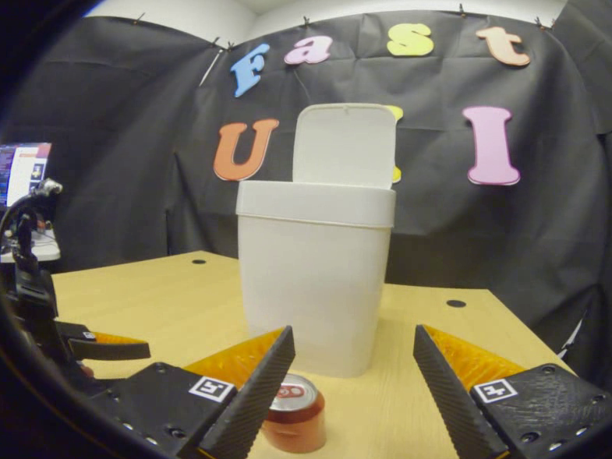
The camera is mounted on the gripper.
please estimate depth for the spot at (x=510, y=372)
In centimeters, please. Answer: 6.1cm
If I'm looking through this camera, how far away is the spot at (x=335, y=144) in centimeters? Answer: 42.8cm
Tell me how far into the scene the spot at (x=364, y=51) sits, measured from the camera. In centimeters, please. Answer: 73.5cm
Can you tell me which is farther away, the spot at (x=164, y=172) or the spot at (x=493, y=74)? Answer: the spot at (x=164, y=172)
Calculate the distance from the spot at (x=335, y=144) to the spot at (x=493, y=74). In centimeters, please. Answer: 70.3cm
